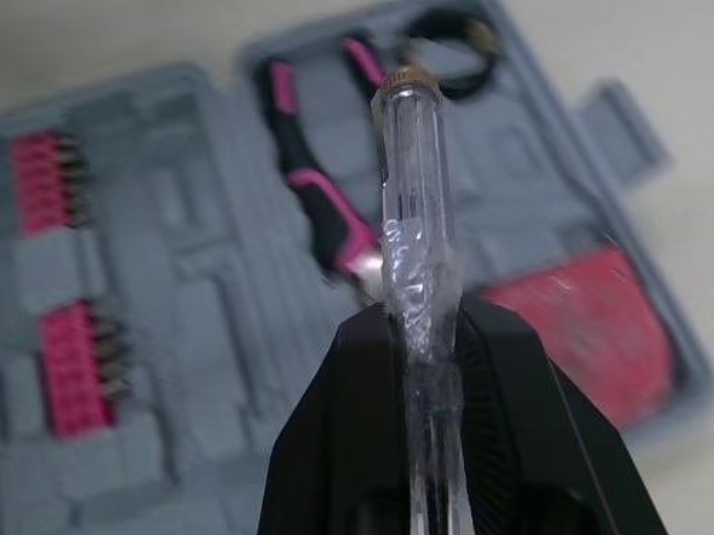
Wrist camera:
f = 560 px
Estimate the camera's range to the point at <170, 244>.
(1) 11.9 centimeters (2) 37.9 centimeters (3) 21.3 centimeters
(3)
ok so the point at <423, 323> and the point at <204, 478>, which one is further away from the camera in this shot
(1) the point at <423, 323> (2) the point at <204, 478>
(2)
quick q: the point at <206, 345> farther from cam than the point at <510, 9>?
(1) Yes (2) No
(2)
